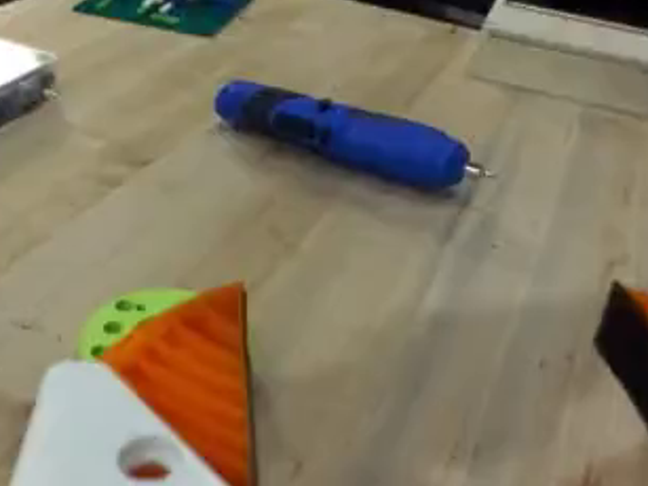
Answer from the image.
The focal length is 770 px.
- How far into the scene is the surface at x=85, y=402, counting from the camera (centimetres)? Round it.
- About 12 centimetres.
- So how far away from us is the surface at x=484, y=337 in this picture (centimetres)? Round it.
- That's 46 centimetres.
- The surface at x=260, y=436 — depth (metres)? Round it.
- I'd say 0.37 metres.
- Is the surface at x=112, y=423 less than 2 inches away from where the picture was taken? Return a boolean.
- false
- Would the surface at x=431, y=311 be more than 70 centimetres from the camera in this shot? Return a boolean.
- false
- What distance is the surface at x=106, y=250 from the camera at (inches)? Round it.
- Looks like 19 inches.
